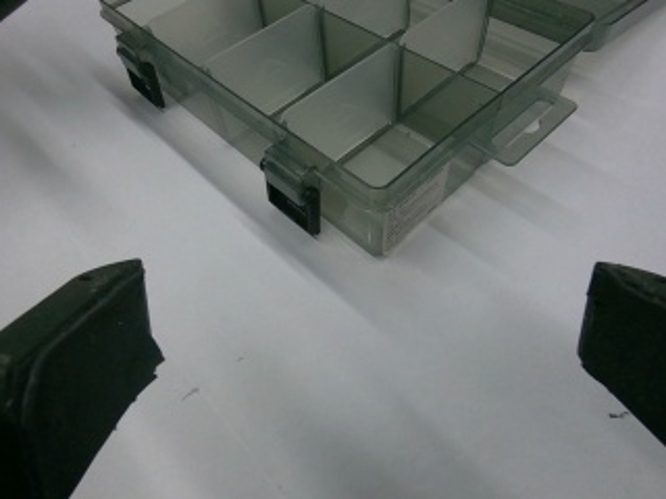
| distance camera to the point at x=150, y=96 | 0.225 meters |
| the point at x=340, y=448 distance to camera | 0.136 meters |
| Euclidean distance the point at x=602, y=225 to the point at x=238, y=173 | 0.151 meters |
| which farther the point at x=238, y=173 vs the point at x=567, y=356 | the point at x=238, y=173 |
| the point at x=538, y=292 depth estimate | 0.161 meters |
